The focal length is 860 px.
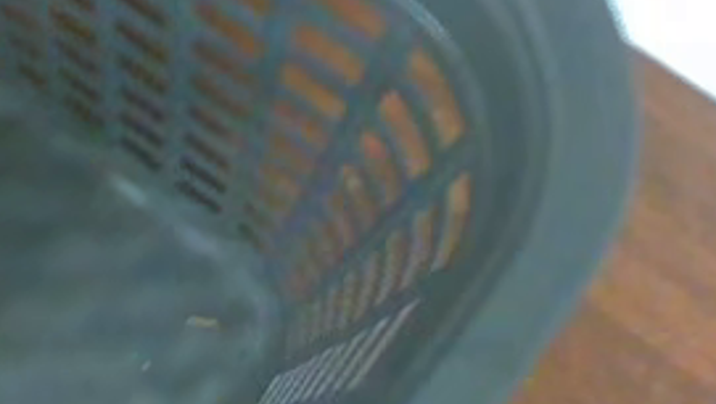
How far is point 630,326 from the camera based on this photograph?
0.480m

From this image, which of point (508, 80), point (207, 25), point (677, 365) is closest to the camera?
point (508, 80)

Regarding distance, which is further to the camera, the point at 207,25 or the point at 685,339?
the point at 685,339

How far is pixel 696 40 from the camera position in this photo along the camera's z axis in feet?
1.689

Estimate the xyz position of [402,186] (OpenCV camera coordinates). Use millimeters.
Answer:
(12, -4, 260)

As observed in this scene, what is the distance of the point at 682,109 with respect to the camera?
0.529m

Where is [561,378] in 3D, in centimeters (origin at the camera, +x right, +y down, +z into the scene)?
(10.7, 9.5, 46.3)

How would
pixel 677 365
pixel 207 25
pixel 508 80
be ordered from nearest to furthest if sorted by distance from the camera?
pixel 508 80 < pixel 207 25 < pixel 677 365

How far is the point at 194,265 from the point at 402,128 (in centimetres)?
19.5

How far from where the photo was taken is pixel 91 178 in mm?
421

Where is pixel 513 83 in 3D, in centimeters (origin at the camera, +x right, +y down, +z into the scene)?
(3.0, -2.3, 17.7)

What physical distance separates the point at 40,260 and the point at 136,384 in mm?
77

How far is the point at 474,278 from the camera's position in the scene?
0.523 feet

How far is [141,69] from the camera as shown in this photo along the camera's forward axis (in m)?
0.326

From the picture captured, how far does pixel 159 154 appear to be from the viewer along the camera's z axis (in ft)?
1.287

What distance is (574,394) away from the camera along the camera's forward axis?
1.514ft

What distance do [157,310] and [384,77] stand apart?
0.216m

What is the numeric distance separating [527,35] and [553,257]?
1.75 inches

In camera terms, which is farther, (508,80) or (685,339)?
(685,339)

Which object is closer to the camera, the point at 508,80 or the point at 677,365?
the point at 508,80

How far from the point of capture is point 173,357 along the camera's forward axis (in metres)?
0.400

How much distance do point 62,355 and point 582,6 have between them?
1.001 ft

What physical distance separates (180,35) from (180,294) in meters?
0.162
